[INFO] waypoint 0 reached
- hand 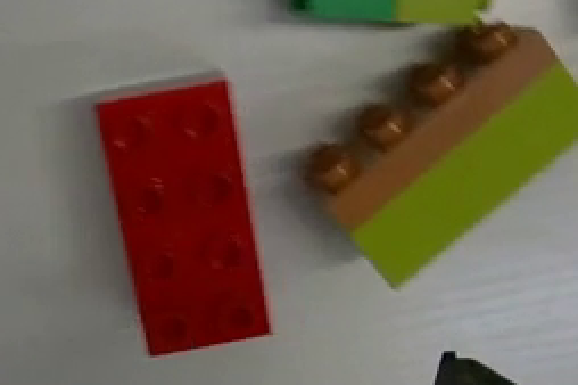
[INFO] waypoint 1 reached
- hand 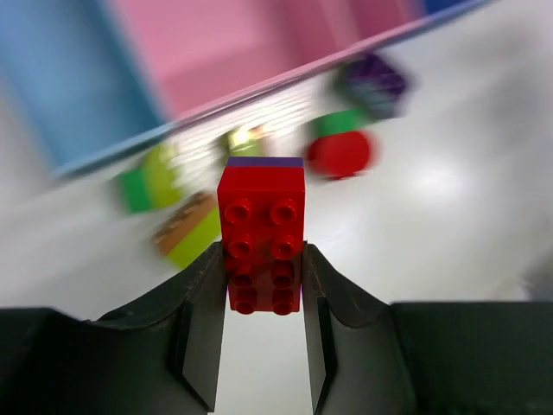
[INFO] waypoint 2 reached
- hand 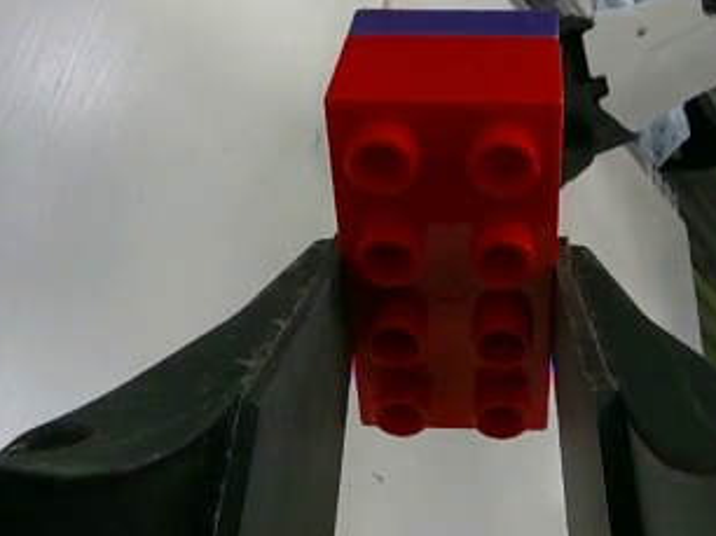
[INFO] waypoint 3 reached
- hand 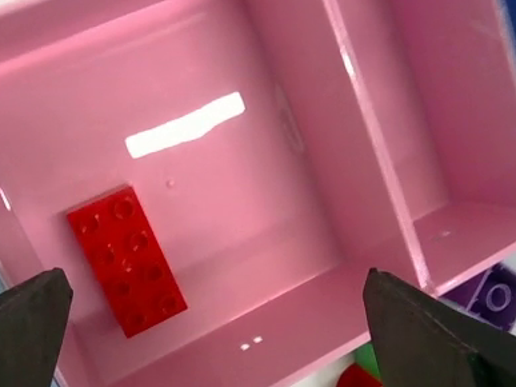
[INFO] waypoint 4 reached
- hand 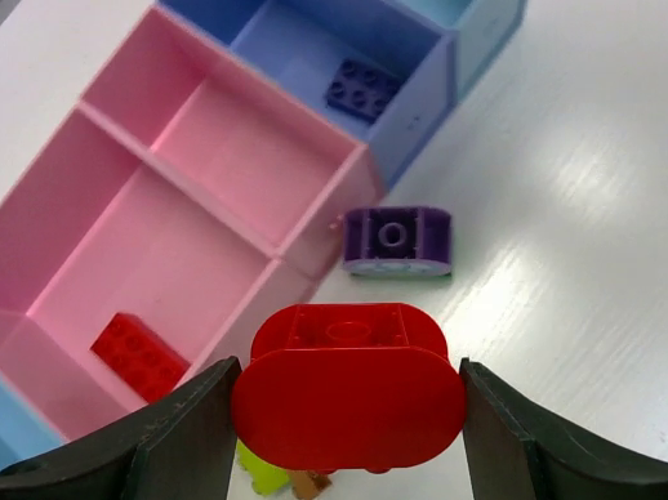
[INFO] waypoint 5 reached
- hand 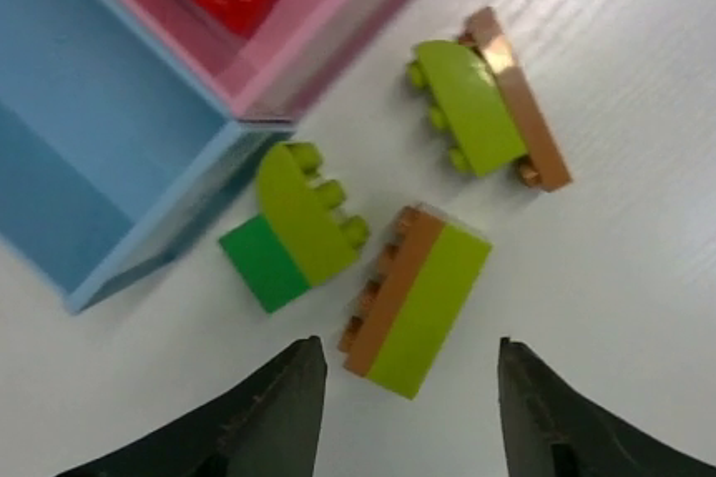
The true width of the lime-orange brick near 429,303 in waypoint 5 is 3.5 centimeters.
